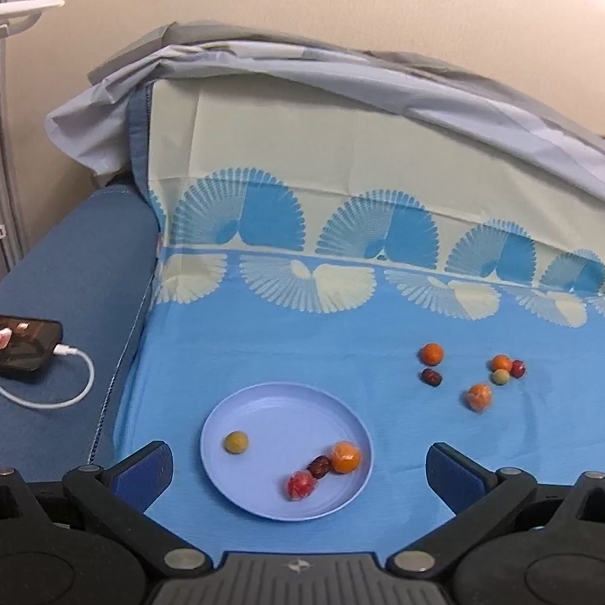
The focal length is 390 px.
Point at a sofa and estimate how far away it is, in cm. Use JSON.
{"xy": [67, 273], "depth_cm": 43.4}
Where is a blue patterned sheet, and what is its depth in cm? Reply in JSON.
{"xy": [314, 336], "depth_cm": 64.0}
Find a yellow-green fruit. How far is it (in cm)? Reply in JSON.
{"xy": [236, 441], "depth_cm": 43.5}
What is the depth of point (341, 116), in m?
0.654
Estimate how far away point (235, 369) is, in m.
0.560
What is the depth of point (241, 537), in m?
0.363
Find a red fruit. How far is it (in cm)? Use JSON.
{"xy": [302, 483], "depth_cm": 39.6}
